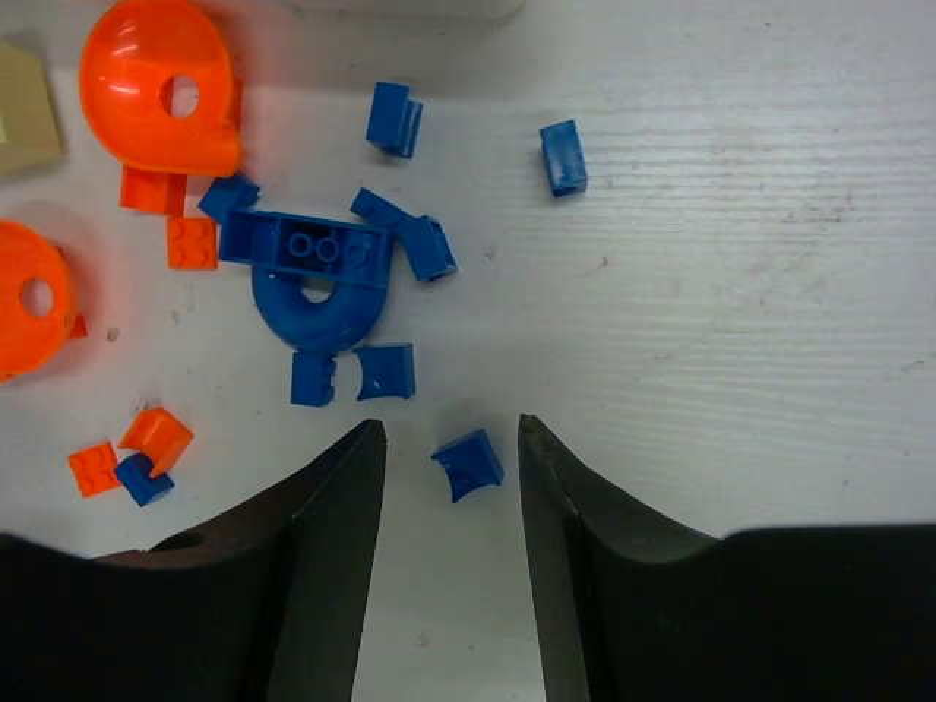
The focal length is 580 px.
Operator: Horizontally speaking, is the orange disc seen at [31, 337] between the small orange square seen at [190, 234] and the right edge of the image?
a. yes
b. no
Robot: b
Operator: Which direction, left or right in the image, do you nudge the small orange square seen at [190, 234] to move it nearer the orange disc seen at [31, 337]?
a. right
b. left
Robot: b
